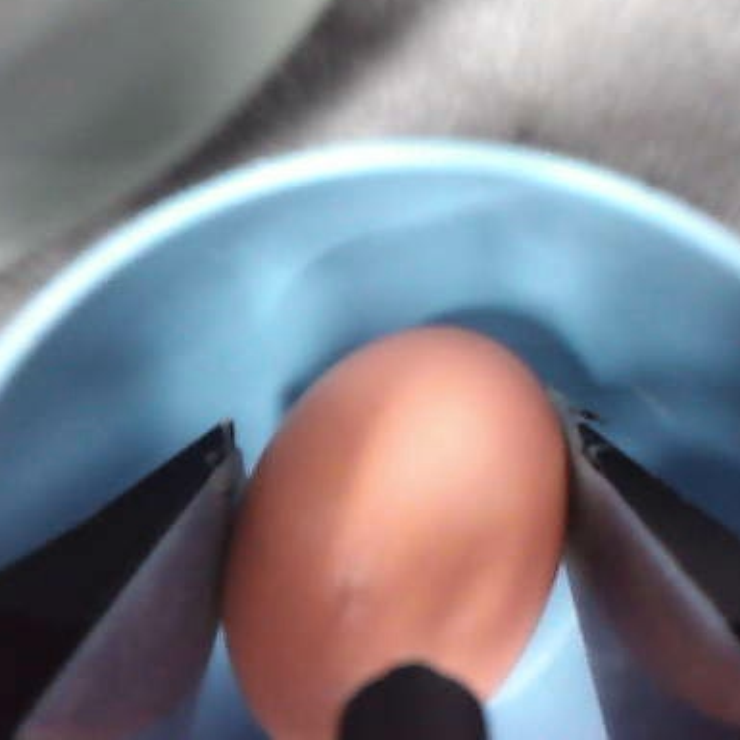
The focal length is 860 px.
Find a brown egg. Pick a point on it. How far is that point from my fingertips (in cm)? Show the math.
Where the fingertips would meet: pixel (399, 443), depth ≈ 13.4 cm
Brown egg: pixel (398, 537), depth ≈ 10.0 cm
Ahead = object depth − fingertip depth = 10.0 − 13.4 = -3.4 cm
Right of the fingertips ≈ 0.0 cm
Down from the fingertips ≈ 0.4 cm
Distance = √(ahead² + right² + down²) = √((-3.4)² + 0.0² + 0.4²) = 3.4 cm
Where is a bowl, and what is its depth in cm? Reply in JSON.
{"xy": [202, 316], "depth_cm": 11.8}
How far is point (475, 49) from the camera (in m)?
0.16
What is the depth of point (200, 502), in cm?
10.6
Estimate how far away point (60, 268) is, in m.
0.16
